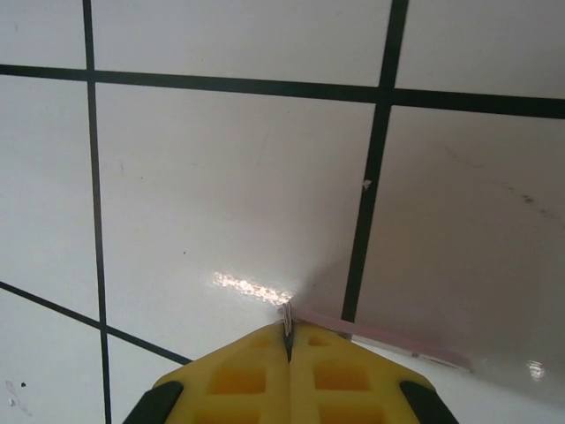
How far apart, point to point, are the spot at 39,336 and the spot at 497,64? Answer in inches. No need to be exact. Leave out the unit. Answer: 8
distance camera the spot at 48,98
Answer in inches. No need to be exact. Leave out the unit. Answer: 5
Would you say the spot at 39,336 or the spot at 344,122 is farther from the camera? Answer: spot at 39,336
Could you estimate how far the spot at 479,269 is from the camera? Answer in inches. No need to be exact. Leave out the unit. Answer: 3
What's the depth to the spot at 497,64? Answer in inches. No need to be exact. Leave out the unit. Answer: 3
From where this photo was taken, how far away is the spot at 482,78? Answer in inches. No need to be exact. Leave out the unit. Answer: 3
